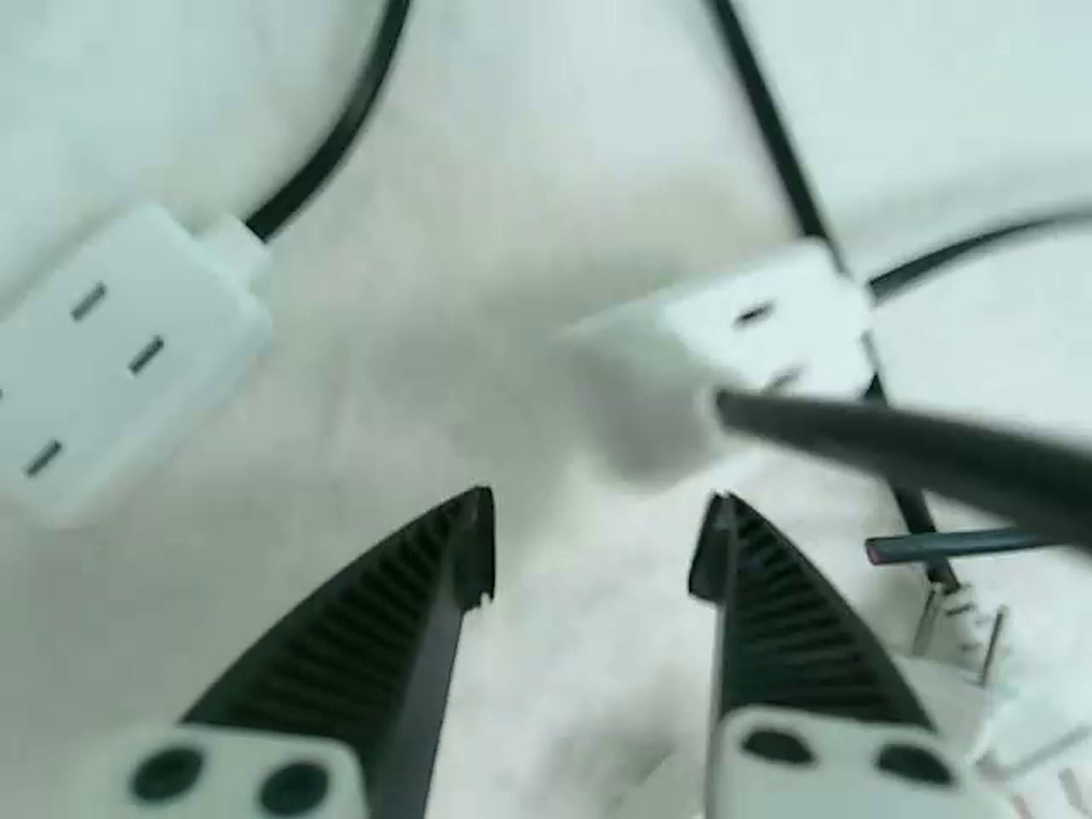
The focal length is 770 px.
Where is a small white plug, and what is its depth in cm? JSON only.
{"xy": [142, 331], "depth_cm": 12.2}
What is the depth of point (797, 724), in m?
0.08
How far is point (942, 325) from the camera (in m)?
0.16
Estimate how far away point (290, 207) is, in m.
0.14
